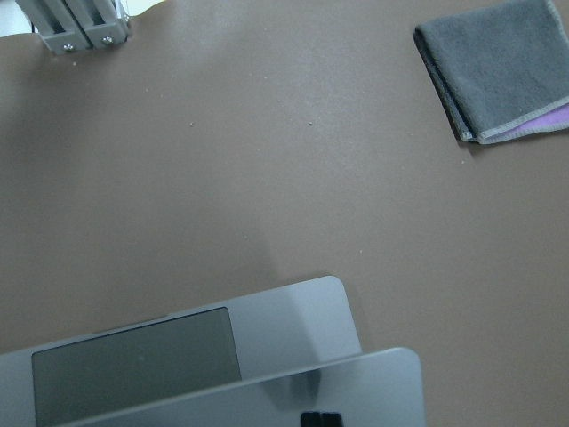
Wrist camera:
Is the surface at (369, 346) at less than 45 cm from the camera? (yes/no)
Yes
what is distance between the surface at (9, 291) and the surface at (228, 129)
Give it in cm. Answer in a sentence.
The surface at (9, 291) and the surface at (228, 129) are 20.5 cm apart.
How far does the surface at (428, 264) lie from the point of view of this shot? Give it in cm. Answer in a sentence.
From the lens, the surface at (428, 264) is about 31.2 cm away.
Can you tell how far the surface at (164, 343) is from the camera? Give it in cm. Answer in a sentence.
The camera is separated from the surface at (164, 343) by 28.4 cm.
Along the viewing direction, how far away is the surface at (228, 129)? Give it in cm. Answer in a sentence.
The distance from the camera to the surface at (228, 129) is 34.2 cm.
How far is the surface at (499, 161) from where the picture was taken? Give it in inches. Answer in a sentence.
The camera is separated from the surface at (499, 161) by 13.3 in.
